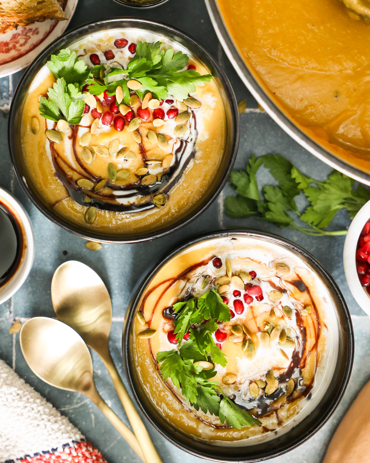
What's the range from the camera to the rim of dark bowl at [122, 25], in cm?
roughly 30.8 cm
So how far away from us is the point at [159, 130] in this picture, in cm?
roughly 32.8 cm
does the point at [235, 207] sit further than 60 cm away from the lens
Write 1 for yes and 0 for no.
0
